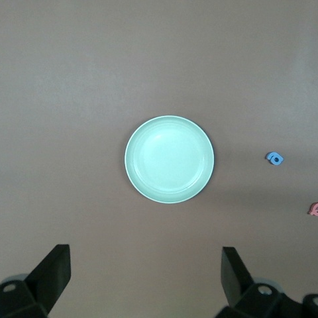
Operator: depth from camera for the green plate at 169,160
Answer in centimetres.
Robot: 59.8
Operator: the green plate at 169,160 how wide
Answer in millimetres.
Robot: 201
